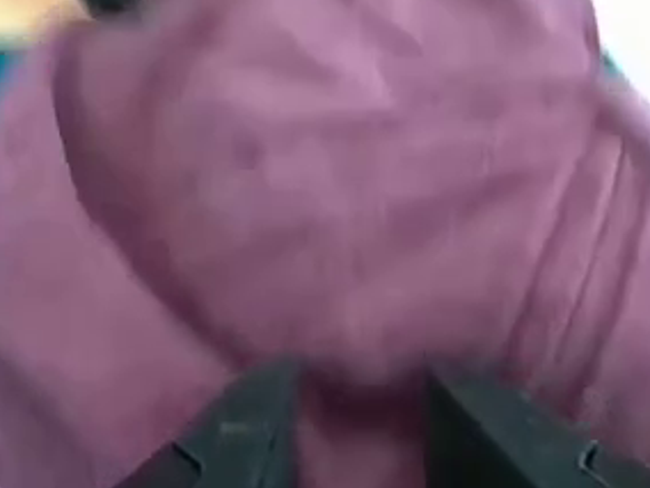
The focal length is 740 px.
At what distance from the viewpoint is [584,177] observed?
0.109 metres

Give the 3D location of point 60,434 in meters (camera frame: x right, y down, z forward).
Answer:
(-0.039, 0.028, 0.106)

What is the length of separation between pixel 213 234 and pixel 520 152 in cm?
4.7

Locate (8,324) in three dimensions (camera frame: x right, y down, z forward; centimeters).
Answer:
(-4.9, 1.2, 11.2)

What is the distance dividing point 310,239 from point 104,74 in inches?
1.98

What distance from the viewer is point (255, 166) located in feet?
0.357

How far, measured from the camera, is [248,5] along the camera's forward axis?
124mm

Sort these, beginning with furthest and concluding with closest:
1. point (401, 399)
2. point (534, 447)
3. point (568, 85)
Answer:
point (568, 85), point (401, 399), point (534, 447)

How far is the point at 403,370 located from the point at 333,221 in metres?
0.023

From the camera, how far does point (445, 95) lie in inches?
4.59

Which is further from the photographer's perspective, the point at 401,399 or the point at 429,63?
the point at 429,63

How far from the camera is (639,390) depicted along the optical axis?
0.319ft

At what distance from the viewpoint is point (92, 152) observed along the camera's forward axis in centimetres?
12.0

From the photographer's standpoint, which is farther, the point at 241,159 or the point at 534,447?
the point at 241,159

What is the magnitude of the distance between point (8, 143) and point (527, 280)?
0.087 metres

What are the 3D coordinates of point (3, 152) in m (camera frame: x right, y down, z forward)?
(-0.055, -0.016, 0.123)

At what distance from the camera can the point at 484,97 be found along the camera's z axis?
11.6 centimetres

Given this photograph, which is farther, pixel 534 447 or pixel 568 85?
pixel 568 85

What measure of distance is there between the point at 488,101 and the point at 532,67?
0.035 feet

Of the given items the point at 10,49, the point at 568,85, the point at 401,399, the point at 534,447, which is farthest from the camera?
the point at 10,49

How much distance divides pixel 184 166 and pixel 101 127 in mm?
19

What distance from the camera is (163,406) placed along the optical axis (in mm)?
103

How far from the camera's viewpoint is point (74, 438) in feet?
0.344
